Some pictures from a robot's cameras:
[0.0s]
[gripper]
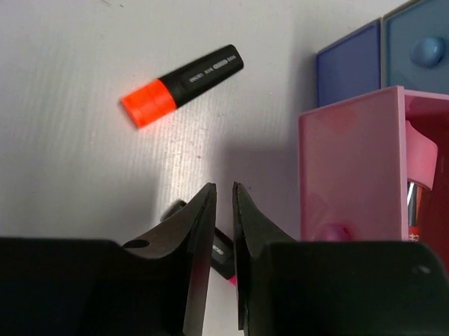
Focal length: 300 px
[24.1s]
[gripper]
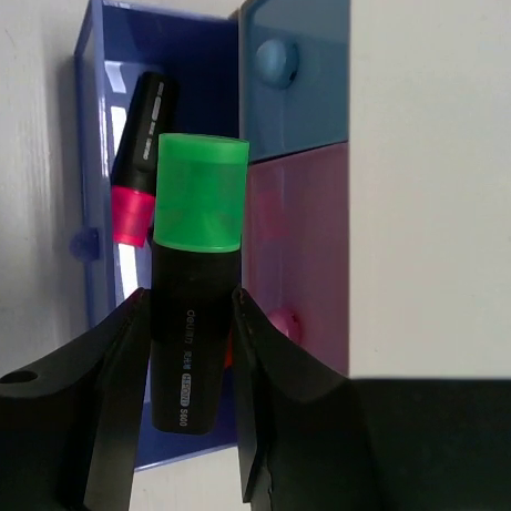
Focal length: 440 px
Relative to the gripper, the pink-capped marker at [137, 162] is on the left.
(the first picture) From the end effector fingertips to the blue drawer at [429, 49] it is 15.6cm.
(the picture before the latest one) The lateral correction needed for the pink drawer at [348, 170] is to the right.
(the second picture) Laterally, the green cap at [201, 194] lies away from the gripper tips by 0.4cm to the right.
